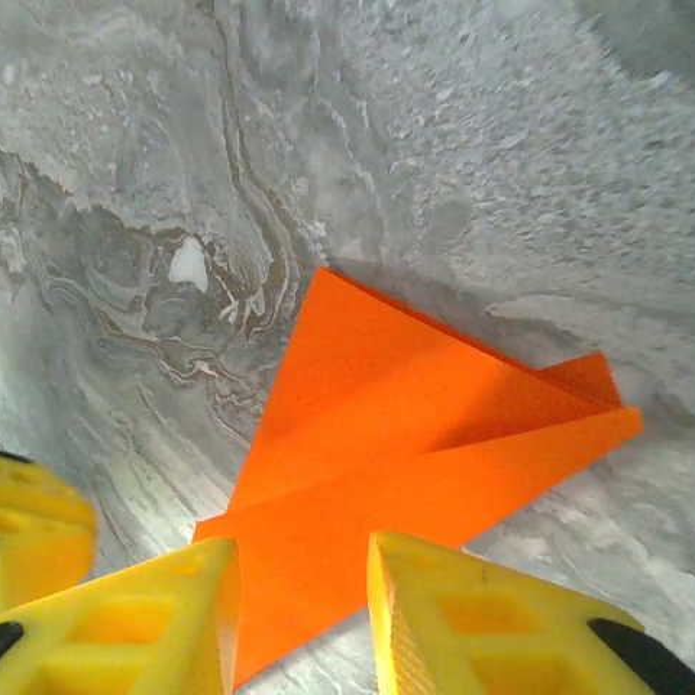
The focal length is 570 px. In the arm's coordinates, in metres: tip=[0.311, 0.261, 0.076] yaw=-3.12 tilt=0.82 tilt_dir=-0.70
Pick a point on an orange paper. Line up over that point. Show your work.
Orange paper: pixel (401, 426)
Going straight down, the gripper lands at: (450, 503)
Error right in the picture ~ -0.012 m
Error up in the picture ~ 0.018 m
Picture right, in the arm's axes = (cos(yaw), sin(yaw)) = (cos(-3.12), sin(-3.12)) = (-1.000, -0.022)
Picture up, in the arm's axes = (-sin(yaw), cos(yaw)) = (0.022, -1.000)
Move = error right * picture right + error up * picture up = -0.012 * (-1.000, -0.022) + 0.018 * (0.022, -1.000) = (0.012, -0.018) m
Goal = tip + move = (0.311, 0.261) + (0.012, -0.018) = (0.323, 0.243) m
Length of the move = sqrt(0.012**2 + (-0.018)**2) = 0.022 m
Lined up before the move (within 0.02 m)? 0.022 >= 0.02, so no
